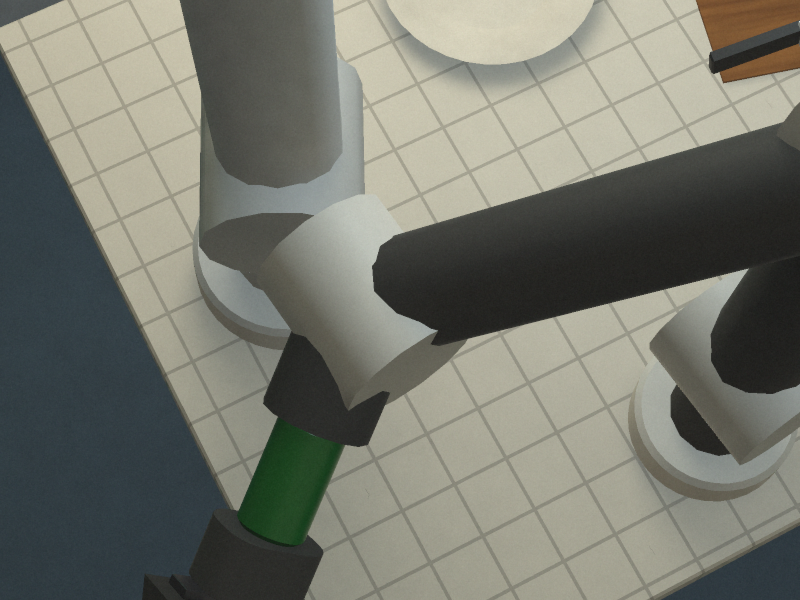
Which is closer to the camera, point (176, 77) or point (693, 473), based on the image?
point (693, 473)

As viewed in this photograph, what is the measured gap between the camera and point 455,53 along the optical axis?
1235mm

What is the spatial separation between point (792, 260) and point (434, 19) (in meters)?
0.45

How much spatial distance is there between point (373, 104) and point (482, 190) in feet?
0.33

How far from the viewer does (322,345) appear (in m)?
0.91

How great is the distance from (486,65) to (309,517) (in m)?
0.43

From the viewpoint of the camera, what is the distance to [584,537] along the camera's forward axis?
1131 millimetres

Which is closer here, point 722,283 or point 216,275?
point 722,283

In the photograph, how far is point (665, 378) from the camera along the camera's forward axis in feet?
3.72

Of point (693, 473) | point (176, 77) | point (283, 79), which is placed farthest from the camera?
point (176, 77)

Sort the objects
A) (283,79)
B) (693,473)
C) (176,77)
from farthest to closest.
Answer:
(176,77), (693,473), (283,79)

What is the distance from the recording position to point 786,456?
1.12m

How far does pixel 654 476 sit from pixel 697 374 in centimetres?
14.1

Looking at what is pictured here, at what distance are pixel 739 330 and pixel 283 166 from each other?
0.27m

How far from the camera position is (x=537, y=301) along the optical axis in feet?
2.85

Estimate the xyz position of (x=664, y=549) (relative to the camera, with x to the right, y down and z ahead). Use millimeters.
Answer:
(171, 162, 1130)

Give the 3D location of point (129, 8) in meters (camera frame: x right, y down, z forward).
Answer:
(-0.195, -0.210, 1.257)

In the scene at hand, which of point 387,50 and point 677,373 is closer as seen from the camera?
point 677,373

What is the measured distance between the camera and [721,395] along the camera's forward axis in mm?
1013

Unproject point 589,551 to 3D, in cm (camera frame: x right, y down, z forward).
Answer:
(12.2, 16.3, 112.8)

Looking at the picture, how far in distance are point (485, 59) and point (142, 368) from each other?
2.278 feet

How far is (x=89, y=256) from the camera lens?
1.84 m

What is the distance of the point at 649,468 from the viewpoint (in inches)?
44.84
